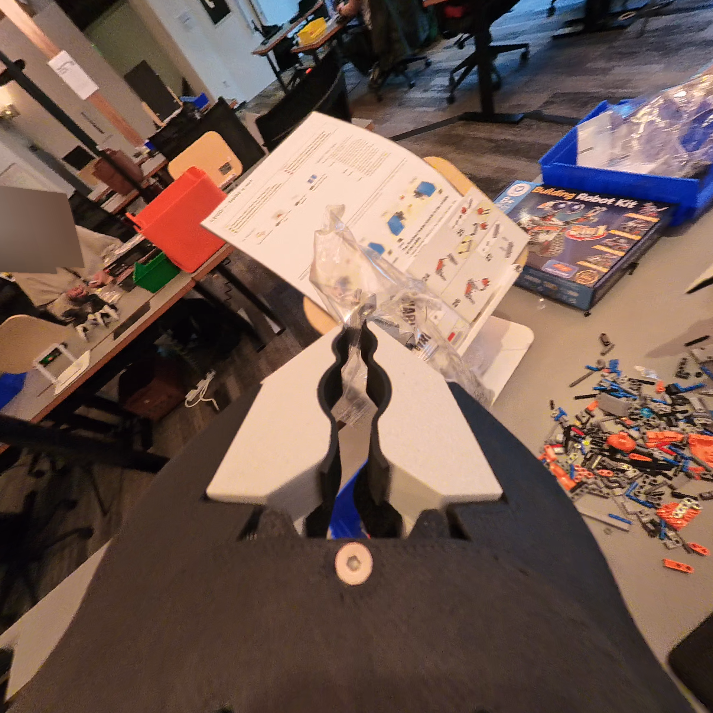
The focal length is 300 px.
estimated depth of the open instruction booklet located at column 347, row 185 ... 45.1 centimeters
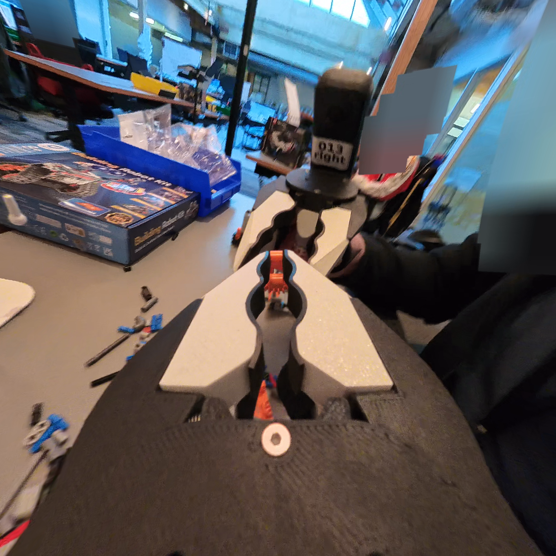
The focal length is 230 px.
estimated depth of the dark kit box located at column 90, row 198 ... 33.6 centimeters
